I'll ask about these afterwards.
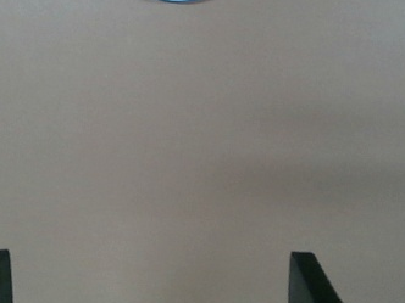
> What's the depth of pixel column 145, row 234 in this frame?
67.4 cm.
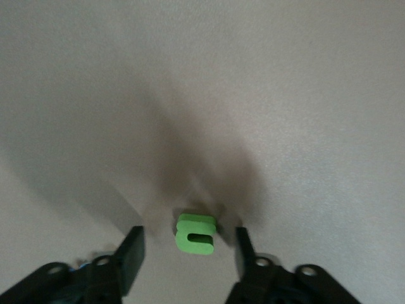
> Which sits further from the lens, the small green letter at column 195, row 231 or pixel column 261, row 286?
The small green letter at column 195, row 231.
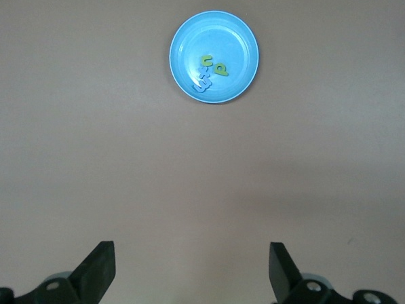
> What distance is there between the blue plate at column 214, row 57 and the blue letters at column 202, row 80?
6.0 cm.
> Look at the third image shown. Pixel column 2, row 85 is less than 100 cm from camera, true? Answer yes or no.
Yes.
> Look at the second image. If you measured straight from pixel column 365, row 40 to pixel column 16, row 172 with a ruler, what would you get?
20.8 cm.
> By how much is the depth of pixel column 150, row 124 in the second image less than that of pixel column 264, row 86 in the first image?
49.4 cm.
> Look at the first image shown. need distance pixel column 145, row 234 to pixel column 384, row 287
34.8 cm.
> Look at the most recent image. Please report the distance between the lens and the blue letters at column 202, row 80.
61.0 cm.
